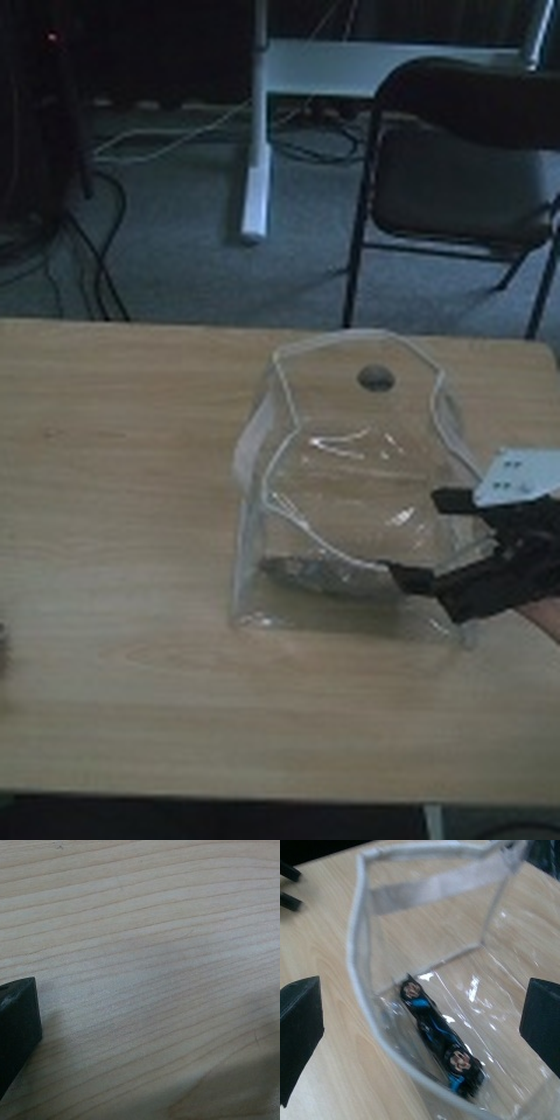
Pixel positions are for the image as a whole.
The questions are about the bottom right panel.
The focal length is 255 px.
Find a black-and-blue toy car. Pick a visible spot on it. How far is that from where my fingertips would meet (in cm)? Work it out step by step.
Where the fingertips would meet: at (416, 994), depth ≈ 11.2 cm
Black-and-blue toy car: at (438, 1035), depth ≈ 25.4 cm
Ahead = object depth - fingertip depth = 25.4 - 11.2 = 14.2 cm
Right of the fingertips ≈ 3.3 cm
Down from the fingertips ≈ 4.9 cm
Total distance = √(ahead² + right² + down²) = √(14.2² + 3.3² + 4.9²) = 15.4 cm
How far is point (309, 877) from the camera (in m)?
0.533
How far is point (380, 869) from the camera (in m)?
0.540
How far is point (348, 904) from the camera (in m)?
0.475
